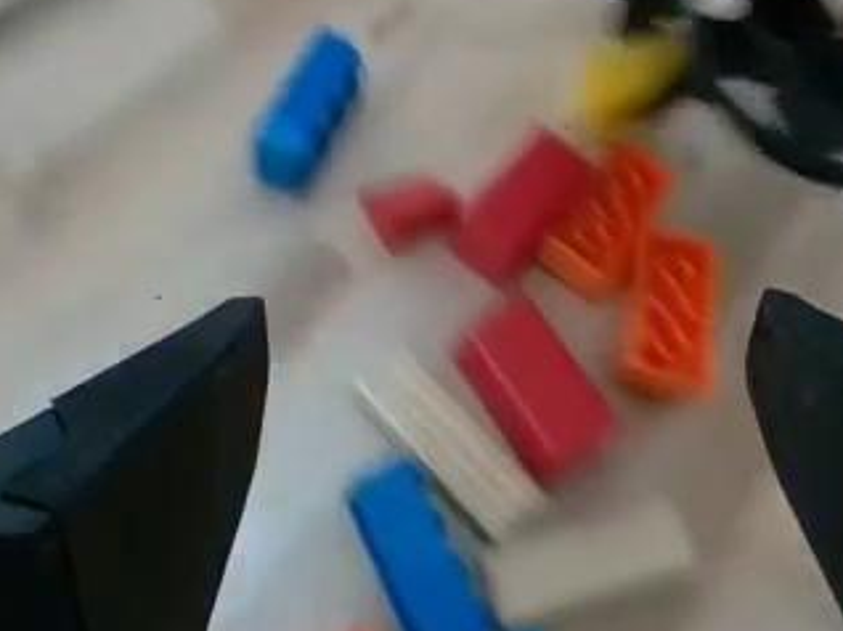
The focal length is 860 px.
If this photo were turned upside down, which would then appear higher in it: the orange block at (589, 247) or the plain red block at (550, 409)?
the plain red block

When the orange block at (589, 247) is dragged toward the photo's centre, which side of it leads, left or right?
left

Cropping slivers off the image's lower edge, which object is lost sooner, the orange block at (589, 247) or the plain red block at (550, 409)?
the plain red block

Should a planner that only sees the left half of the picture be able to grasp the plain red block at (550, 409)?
no

